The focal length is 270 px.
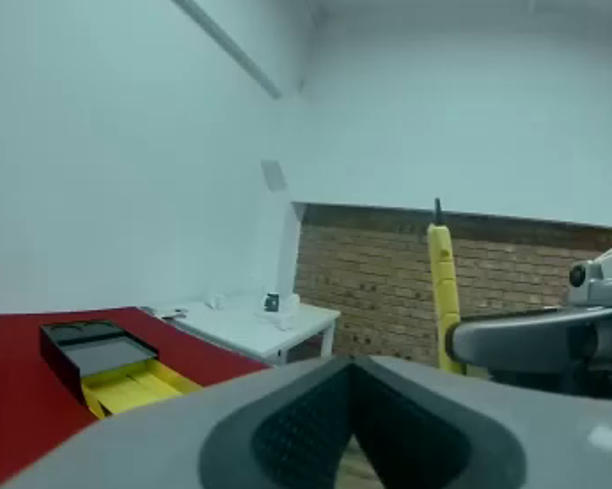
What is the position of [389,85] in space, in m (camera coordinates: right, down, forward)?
(0.564, -1.124, 1.627)

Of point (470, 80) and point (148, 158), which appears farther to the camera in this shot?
point (470, 80)

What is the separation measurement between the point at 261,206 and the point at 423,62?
1.55m

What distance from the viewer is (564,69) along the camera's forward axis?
1078 millimetres

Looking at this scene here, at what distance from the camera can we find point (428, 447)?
0.07m

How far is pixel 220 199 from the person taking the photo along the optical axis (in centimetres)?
150.5

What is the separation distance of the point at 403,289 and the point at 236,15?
77.58 inches

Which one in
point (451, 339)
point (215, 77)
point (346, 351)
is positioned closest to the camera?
point (451, 339)

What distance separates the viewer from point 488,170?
4.373ft

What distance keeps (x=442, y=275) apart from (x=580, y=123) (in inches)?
79.35

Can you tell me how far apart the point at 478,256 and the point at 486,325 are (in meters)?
1.66

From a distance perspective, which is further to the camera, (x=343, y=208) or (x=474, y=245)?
(x=343, y=208)

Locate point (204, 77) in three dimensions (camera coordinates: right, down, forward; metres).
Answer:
(-0.551, -0.853, 1.222)

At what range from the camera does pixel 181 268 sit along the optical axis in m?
1.33

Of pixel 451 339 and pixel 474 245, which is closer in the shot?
pixel 451 339

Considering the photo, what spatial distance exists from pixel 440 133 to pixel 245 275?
5.179 feet

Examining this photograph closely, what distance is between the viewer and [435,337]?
1.56m

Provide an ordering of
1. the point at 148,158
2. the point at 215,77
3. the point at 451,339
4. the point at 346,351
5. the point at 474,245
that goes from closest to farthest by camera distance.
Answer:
1. the point at 451,339
2. the point at 148,158
3. the point at 215,77
4. the point at 474,245
5. the point at 346,351

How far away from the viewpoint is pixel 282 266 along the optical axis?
1899mm

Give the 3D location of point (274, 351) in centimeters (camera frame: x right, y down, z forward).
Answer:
(-12.1, 38.8, 95.1)

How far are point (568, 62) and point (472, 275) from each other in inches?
66.87

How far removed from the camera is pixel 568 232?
1216 mm

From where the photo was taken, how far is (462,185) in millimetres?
1402
